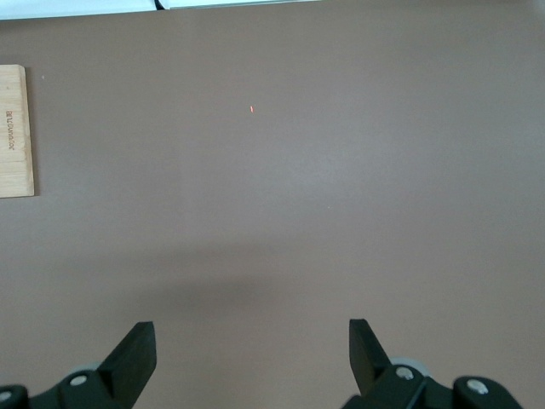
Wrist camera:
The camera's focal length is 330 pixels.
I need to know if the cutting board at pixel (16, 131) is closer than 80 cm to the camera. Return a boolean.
true
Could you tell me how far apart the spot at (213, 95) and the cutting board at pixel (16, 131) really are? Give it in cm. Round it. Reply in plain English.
Between the spot at (213, 95) and the cutting board at pixel (16, 131), the distance is 36 cm.
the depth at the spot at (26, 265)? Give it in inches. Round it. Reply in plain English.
Looking through the camera, the spot at (26, 265) is about 24 in away.
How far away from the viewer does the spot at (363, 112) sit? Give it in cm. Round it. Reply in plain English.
Looking through the camera, the spot at (363, 112) is about 61 cm away.
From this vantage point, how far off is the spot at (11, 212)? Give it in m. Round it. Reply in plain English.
The spot at (11, 212) lies at roughly 0.61 m from the camera.
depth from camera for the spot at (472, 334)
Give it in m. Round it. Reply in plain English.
Measured from the camera, the spot at (472, 334) is 0.61 m away.
